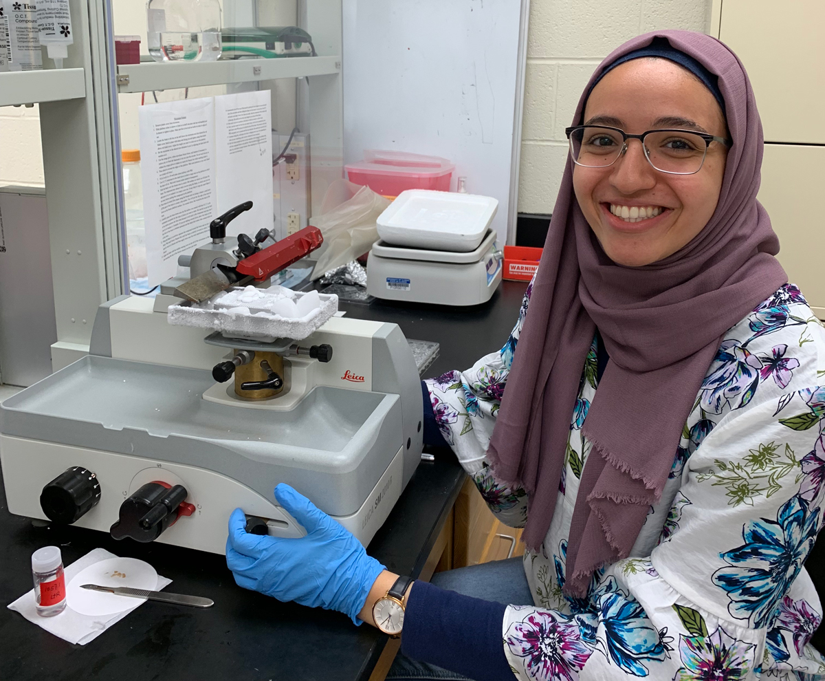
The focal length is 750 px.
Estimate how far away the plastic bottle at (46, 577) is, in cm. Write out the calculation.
Opposite edges: (46, 546), (53, 616)
Actual size ≈ 8.3 cm
Apparent size = √((53 − 46)² + (616 − 546)²) = 70 px
Depth = focal length × actual size ÷ apparent size = 750 × 8.3 ÷ 70 = 88.9 cm
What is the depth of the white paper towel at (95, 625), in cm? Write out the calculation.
Opposite edges: (8, 607), (171, 580)
Actual size ≈ 19.3 cm
Apparent size = √((171 − 8)² + (607 − 580)²) = 165 px
Depth = focal length × actual size ÷ apparent size = 750 × 19.3 ÷ 165 = 87.7 cm
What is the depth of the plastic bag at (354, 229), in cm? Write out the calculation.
Opposite edges: (367, 186), (311, 280)
Actual size ≈ 33.6 cm
Apparent size = √((367 − 311)² + (280 − 186)²) = 109 px
Depth = focal length × actual size ÷ apparent size = 750 × 33.6 ÷ 109 = 231.2 cm
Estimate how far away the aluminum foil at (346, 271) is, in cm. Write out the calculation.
Opposite edges: (320, 279), (366, 282)
Actual size ≈ 14.0 cm
Apparent size = √((366 − 320)² + (282 − 279)²) = 46 px
Depth = focal length × actual size ÷ apparent size = 750 × 14.0 ÷ 46 = 228.3 cm
